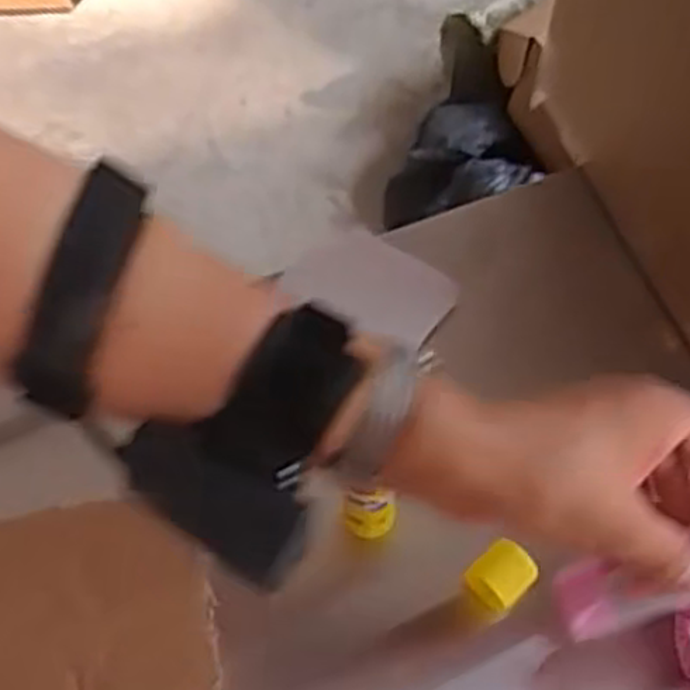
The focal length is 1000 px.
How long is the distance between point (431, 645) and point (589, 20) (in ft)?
1.406

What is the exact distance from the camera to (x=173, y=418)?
0.358m

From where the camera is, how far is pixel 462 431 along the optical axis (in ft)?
1.155

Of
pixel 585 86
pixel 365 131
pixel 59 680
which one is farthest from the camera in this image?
pixel 365 131

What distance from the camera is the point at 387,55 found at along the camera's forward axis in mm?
1380

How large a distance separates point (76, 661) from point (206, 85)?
97.9 cm

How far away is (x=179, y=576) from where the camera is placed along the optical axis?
21.34 inches

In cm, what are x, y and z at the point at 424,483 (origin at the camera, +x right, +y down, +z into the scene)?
(3.0, 5.2, 36.6)

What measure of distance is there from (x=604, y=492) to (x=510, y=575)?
17.8 centimetres

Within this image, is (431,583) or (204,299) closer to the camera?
(204,299)

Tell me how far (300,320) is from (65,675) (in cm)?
27.3

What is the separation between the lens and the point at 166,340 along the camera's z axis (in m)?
0.339

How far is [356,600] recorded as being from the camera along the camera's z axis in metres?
0.723

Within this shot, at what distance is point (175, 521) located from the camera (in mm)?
353

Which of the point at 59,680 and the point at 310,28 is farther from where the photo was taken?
the point at 310,28

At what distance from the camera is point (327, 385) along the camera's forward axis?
0.351 metres

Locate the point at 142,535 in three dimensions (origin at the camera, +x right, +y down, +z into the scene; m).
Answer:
(-0.110, 0.106, 0.551)

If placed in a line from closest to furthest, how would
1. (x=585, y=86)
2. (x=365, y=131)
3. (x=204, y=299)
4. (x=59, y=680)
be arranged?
(x=204, y=299), (x=59, y=680), (x=585, y=86), (x=365, y=131)

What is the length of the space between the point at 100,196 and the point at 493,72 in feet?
3.186

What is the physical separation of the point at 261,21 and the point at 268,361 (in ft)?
3.697

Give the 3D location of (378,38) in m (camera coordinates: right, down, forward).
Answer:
(0.047, -0.393, 1.388)

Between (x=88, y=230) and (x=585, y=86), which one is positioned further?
(x=585, y=86)

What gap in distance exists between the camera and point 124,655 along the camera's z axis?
523 millimetres
